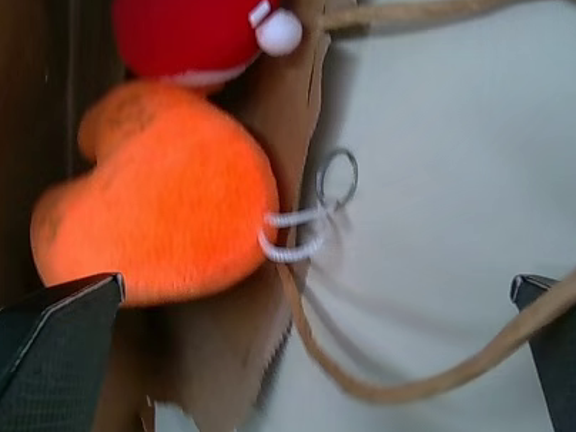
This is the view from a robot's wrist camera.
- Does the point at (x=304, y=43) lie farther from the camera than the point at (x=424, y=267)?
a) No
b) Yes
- b
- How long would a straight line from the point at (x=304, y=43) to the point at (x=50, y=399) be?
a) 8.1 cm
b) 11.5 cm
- b
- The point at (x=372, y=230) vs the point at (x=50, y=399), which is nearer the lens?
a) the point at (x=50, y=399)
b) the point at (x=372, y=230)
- a
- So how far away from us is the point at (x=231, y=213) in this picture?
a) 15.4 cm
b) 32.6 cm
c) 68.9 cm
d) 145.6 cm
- a
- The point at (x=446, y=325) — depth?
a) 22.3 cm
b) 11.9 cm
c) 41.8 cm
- b
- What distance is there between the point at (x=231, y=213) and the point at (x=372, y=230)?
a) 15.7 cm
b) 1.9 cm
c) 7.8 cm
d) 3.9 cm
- d
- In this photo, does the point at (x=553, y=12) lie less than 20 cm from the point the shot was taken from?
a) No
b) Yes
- b
